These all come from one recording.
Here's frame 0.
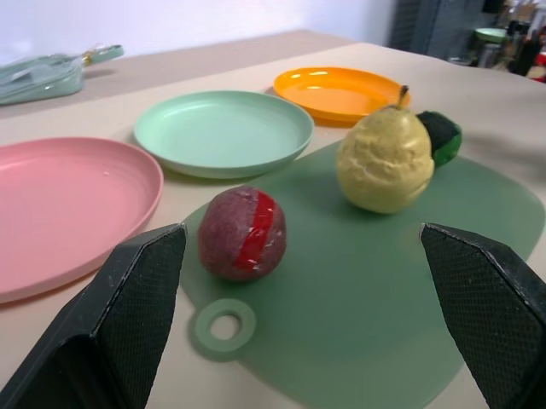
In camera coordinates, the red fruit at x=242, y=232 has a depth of 189mm.
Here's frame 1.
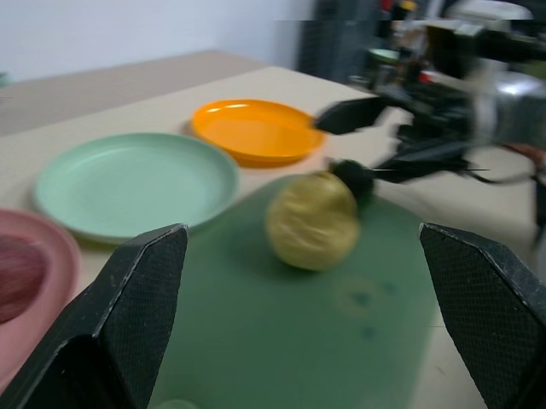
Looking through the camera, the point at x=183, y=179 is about 373mm away.
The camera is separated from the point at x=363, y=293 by 274mm.
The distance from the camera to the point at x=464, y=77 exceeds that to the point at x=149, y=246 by 188mm.
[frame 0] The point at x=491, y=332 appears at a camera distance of 69mm.
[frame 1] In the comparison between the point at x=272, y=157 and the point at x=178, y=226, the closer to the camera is the point at x=178, y=226.
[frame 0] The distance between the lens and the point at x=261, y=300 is 206mm.
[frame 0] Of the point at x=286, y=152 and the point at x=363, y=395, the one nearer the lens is the point at x=363, y=395.
